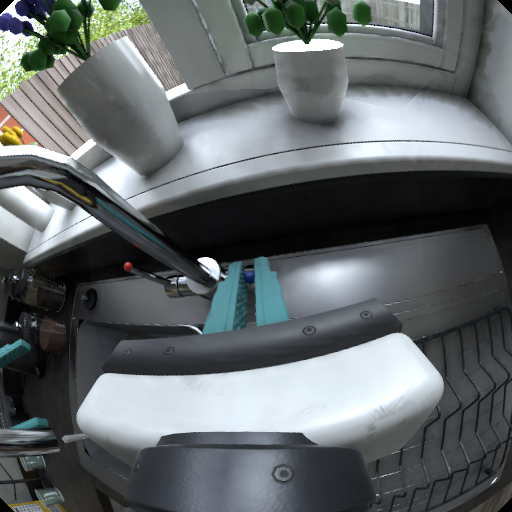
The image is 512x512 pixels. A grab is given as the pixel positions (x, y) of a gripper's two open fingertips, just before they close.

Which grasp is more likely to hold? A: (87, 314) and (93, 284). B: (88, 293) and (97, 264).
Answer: A

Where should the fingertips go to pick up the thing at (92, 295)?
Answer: [[86, 314], [94, 284]]

